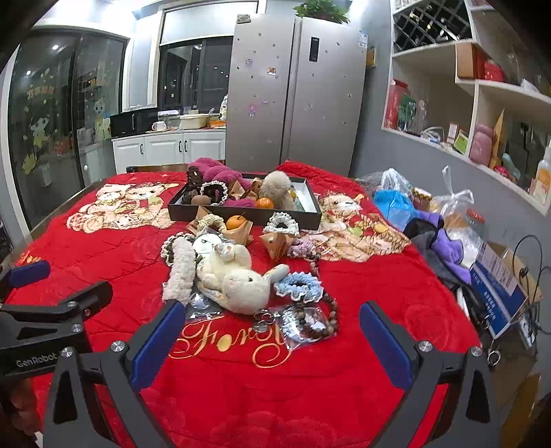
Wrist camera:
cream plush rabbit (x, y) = (237, 275)
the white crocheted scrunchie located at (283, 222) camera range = 0.396 metres
